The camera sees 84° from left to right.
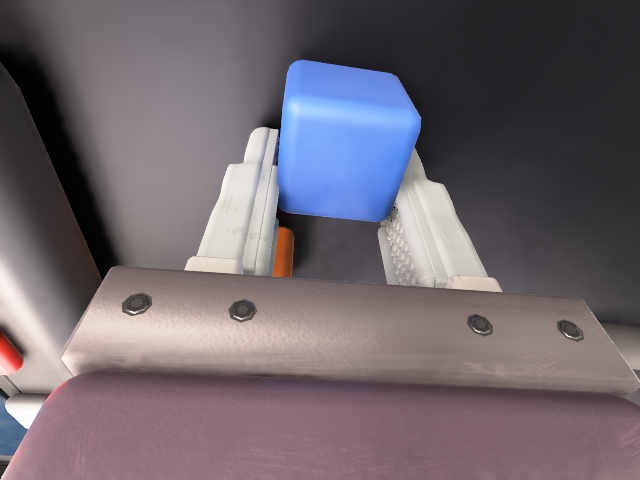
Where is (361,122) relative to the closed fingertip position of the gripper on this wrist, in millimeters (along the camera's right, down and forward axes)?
(7, -1, -53)

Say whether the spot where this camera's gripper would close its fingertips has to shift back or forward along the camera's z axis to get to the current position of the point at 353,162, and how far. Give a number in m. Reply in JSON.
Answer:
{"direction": "back", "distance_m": 0.045}

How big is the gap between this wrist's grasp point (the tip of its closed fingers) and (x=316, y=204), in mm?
41

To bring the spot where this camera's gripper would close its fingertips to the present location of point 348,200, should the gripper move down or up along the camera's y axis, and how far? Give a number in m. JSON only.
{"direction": "down", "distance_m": 0.019}

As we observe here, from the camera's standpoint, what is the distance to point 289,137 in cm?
10.0

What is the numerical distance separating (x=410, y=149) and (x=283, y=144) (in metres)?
0.037

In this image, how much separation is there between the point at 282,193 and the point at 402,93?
4.8cm

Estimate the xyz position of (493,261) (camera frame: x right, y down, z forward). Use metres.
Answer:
(0.094, 0.012, 0.193)

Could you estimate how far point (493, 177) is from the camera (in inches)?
6.22

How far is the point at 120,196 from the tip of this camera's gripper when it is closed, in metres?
0.097

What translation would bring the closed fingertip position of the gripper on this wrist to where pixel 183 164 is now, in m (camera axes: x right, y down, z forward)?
(-0.063, -0.001, 0.002)

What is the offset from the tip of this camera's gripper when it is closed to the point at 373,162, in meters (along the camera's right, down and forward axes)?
(0.011, 0.009, -0.045)

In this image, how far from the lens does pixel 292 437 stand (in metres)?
0.047

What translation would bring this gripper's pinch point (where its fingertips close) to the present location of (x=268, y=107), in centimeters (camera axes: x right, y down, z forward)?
(-2.4, -1.9, -1.4)

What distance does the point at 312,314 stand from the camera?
0.208 feet

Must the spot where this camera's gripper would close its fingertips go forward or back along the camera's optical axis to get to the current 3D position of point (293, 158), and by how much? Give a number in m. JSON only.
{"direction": "back", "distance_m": 0.046}

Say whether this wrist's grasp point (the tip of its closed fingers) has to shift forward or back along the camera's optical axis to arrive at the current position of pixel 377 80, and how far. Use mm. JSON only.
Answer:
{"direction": "back", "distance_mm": 36}

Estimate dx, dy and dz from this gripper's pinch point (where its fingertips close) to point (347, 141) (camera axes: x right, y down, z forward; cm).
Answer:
(0.3, 0.4, -5.0)

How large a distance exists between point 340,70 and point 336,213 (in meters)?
0.046

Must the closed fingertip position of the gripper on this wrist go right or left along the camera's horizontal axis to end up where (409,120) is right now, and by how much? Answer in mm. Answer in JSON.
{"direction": "right", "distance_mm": 20}
